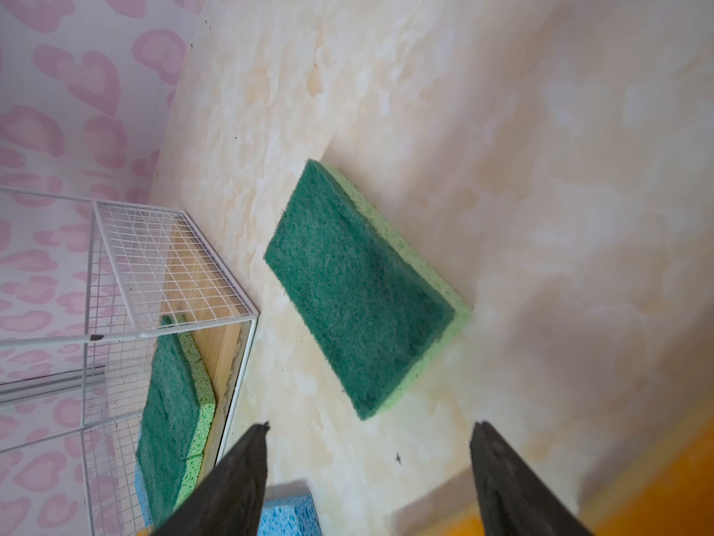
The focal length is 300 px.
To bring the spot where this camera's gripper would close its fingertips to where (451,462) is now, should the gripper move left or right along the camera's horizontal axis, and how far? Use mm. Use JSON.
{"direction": "right", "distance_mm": 40}

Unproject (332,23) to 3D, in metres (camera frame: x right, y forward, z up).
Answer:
(-0.015, 0.186, 0.140)

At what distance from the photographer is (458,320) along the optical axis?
118 millimetres

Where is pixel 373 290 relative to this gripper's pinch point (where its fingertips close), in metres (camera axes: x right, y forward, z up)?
(0.005, 0.039, 0.041)

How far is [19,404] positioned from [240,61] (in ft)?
3.03

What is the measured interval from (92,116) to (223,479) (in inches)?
19.92

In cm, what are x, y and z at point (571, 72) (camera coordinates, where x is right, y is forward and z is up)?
(7.5, 10.2, 6.4)

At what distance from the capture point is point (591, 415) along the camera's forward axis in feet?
0.32

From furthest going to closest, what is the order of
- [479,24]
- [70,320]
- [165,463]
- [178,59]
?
1. [70,320]
2. [178,59]
3. [165,463]
4. [479,24]

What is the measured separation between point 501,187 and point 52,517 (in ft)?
3.29

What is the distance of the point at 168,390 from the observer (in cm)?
30.5

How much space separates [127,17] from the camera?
1.135 feet

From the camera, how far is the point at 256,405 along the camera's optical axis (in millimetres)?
253

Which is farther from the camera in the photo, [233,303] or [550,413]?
[233,303]

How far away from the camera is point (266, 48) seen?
23.8 cm

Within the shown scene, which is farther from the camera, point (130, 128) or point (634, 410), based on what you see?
point (130, 128)

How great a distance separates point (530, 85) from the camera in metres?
0.11

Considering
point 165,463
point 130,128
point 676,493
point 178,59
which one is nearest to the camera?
point 676,493

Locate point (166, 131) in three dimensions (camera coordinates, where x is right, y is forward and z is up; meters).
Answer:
(-0.255, 0.414, 0.171)

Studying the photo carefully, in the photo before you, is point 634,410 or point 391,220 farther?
point 391,220

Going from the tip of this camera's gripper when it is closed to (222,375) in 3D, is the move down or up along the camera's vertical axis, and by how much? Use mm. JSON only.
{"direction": "down", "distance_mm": 36}

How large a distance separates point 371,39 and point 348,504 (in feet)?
0.82

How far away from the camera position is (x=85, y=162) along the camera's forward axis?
1.433ft

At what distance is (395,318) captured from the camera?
125mm

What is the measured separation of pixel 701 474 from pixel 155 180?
56.0cm

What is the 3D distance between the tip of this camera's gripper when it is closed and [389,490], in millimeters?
89

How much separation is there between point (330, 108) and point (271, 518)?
261 mm
